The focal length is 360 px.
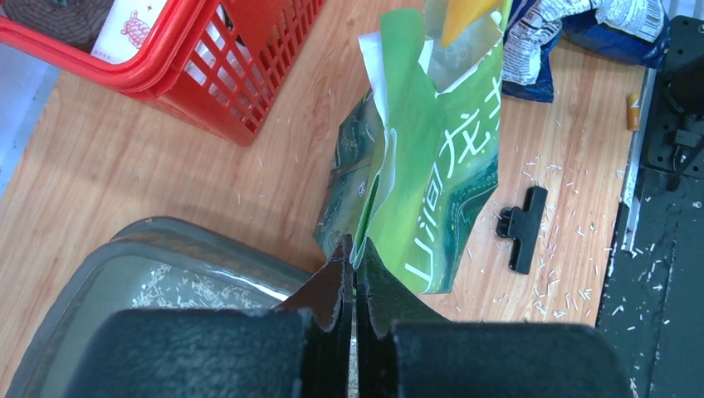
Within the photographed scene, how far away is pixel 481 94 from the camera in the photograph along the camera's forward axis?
23.1cm

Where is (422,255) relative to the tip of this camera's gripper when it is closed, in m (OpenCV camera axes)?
(0.042, 0.017, 0.080)

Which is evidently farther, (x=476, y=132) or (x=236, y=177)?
(x=236, y=177)

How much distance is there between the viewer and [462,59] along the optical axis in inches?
8.44

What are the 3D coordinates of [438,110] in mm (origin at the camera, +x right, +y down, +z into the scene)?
(48, -55, 217)

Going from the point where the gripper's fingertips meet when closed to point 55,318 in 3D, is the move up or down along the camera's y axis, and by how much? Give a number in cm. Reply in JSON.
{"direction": "down", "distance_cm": 7.7}

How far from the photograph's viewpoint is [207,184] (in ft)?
1.40

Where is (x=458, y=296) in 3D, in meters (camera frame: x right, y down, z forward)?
(0.112, 0.105, 0.401)

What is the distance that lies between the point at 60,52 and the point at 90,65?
0.061 feet

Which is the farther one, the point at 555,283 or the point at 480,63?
the point at 555,283

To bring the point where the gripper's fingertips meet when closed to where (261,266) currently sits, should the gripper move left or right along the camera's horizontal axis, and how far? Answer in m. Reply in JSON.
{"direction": "left", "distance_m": 0.089}

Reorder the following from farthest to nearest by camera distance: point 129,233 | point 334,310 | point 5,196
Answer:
point 5,196 → point 129,233 → point 334,310

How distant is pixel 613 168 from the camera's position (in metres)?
0.42

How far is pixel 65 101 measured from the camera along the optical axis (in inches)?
17.54

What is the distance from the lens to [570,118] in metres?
0.43

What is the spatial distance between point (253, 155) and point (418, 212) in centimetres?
27.7

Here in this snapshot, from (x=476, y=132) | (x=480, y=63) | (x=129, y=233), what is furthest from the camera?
(x=129, y=233)

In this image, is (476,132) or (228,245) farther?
(228,245)

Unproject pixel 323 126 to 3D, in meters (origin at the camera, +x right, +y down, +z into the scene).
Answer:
(-0.043, -0.092, 0.436)

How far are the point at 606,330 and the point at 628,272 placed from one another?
2.76 inches

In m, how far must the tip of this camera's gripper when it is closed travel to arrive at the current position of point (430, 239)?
0.11

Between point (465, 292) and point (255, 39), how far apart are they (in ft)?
1.09

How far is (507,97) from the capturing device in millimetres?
436

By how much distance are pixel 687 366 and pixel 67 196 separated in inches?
28.52

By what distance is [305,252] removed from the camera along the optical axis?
0.41 meters

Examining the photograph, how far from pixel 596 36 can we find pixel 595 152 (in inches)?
5.09

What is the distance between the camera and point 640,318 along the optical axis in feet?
1.28
